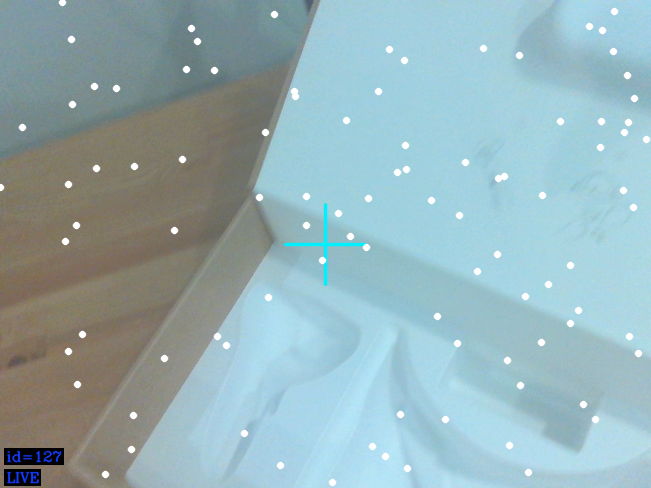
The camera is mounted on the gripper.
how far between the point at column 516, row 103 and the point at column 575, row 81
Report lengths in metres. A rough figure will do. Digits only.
0.03
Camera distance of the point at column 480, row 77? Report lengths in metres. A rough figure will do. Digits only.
0.36
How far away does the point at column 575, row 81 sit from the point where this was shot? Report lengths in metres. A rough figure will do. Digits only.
0.34
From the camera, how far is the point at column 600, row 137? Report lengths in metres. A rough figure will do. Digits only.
0.34
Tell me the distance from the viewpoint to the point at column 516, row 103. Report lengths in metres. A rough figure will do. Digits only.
0.35
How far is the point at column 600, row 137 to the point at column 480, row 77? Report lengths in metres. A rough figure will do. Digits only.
0.07
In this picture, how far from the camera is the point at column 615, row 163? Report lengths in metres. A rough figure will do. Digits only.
0.34
